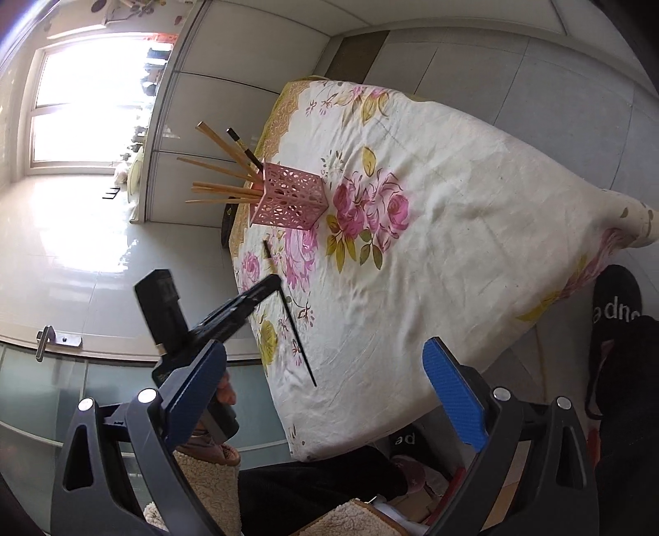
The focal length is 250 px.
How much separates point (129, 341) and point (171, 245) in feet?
2.21

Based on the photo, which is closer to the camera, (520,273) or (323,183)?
(520,273)

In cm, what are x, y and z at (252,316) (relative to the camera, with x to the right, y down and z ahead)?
(-19.1, 11.6, 64.4)

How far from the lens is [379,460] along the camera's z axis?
416 mm

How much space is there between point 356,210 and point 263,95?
107.5 centimetres

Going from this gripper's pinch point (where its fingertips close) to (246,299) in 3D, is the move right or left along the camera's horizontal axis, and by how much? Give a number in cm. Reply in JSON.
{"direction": "left", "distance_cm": 9.6}

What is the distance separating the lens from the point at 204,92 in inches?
33.50

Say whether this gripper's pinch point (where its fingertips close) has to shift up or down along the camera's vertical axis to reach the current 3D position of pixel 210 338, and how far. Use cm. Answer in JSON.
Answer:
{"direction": "down", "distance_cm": 3.1}

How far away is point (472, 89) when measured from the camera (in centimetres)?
43.1

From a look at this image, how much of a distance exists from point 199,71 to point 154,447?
1.31 m

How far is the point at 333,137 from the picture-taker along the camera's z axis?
371mm

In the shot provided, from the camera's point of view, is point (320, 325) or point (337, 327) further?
point (320, 325)

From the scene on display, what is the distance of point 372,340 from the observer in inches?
10.81

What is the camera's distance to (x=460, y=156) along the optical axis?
0.606 feet

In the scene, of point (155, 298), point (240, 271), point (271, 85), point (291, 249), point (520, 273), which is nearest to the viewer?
point (520, 273)

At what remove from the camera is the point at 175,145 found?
95.8 centimetres

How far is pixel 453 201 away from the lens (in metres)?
0.20

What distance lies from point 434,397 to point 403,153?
0.820 feet

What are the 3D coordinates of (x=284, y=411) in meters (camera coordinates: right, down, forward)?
(-0.082, 0.276, 0.450)

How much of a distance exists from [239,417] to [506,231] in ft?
2.19

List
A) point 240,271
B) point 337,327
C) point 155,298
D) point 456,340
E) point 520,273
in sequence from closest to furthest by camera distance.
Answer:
point 520,273, point 456,340, point 155,298, point 337,327, point 240,271

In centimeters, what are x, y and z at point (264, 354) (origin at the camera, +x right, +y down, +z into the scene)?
(-13.9, 18.8, 55.1)

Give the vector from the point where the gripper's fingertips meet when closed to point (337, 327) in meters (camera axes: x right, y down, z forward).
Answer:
(0.015, 0.037, 0.204)

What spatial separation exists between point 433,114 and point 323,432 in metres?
0.44

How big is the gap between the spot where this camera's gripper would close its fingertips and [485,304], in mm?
128

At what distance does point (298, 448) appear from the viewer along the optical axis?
38.9 cm

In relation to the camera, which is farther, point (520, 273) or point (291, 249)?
point (291, 249)
